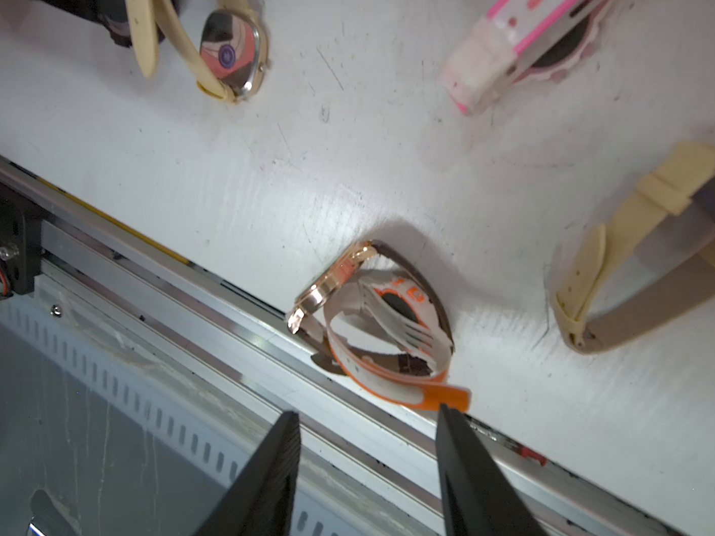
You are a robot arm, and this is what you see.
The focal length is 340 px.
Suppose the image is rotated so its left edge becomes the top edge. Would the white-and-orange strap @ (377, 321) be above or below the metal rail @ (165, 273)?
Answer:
below
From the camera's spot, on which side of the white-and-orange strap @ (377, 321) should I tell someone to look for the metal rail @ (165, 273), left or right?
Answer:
left
